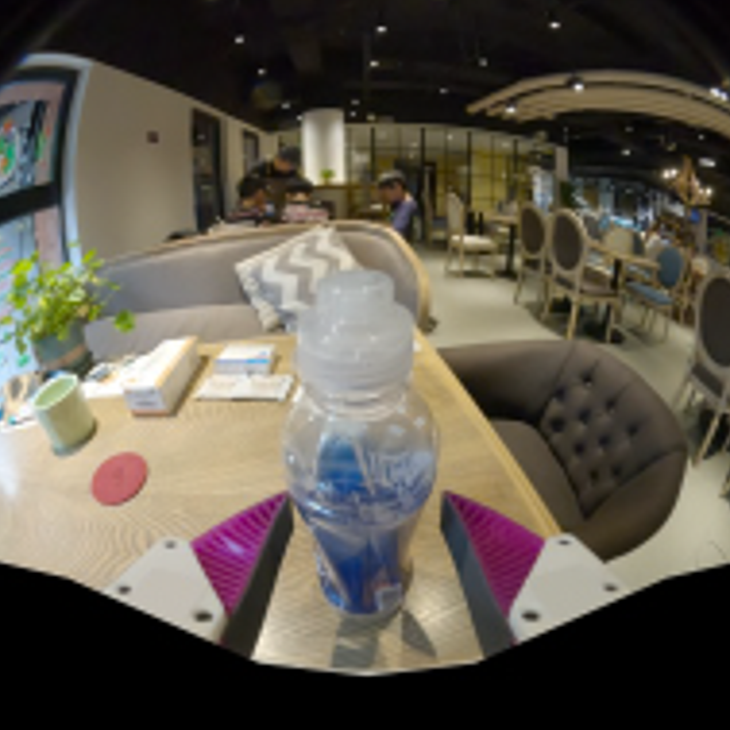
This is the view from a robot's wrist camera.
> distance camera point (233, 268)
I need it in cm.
142.3 cm, roughly.
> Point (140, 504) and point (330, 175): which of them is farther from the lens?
Point (330, 175) is more distant.
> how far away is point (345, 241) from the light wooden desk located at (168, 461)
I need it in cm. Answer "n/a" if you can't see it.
roughly 123.6 cm
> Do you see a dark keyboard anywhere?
no
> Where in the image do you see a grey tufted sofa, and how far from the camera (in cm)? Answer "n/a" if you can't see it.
(573, 422), 66.6 cm
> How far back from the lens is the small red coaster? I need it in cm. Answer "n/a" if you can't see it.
30.9 cm or so.
